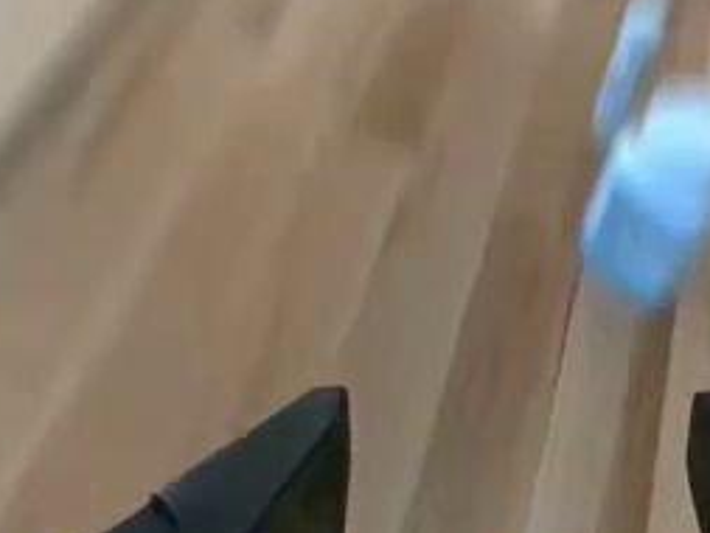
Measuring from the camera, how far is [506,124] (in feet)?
1.469

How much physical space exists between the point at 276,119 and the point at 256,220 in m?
0.062

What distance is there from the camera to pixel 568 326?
38.0 centimetres

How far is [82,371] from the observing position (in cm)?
36.3

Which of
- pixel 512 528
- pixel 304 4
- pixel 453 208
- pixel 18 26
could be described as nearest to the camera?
pixel 18 26

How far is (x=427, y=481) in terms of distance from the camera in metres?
0.339

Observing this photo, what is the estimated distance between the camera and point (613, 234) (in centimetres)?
37.7

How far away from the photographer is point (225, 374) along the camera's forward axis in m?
0.364

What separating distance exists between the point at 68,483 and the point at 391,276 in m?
0.150

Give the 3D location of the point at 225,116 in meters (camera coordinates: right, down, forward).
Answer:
(-0.060, -0.071, 0.443)

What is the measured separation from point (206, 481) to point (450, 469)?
0.898 feet

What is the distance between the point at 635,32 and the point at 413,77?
11.9 centimetres

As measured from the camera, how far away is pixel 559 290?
0.391 m

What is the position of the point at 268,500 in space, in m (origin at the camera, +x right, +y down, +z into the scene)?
(-0.007, 0.019, 0.075)

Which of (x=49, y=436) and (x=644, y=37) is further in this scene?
(x=644, y=37)

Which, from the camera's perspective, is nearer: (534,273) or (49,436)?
(49,436)

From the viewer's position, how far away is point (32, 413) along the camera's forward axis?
35.3 cm

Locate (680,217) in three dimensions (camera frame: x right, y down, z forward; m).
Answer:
(0.128, -0.019, 0.345)

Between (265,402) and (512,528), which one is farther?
(265,402)

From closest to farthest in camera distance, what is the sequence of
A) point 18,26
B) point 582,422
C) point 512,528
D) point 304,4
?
point 18,26
point 512,528
point 582,422
point 304,4

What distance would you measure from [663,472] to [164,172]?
25.2cm

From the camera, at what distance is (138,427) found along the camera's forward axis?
35.0 cm
